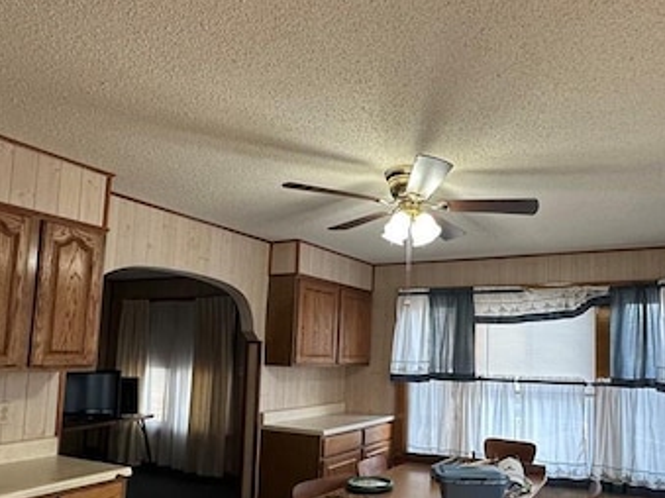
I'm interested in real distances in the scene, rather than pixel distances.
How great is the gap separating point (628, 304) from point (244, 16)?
3560mm

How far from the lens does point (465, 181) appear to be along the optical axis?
8.98 feet

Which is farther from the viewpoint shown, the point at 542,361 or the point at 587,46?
the point at 542,361

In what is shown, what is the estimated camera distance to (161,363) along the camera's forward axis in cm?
688

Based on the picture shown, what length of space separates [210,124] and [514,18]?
4.50 feet

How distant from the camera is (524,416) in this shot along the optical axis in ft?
13.6

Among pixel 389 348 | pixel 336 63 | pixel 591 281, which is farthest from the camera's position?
pixel 389 348

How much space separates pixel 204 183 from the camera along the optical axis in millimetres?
3159

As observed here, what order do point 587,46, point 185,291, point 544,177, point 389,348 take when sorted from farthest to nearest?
point 185,291 > point 389,348 > point 544,177 > point 587,46

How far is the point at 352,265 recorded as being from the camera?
16.7 ft

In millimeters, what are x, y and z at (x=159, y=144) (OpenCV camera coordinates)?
(-753, -457, 2672)

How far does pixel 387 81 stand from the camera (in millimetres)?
1876

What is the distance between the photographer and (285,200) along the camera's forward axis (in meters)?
3.38

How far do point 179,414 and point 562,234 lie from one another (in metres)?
5.09

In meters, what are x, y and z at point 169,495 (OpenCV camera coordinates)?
(-1.65, 2.62, 5.56)

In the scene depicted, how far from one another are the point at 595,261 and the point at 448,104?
286cm

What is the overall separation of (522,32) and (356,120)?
815 mm

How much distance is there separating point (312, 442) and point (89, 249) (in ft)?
6.76

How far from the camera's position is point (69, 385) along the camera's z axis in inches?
223

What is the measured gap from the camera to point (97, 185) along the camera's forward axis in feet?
10.3

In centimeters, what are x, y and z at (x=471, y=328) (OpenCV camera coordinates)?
(130, 74, 452)

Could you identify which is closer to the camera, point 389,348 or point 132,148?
point 132,148
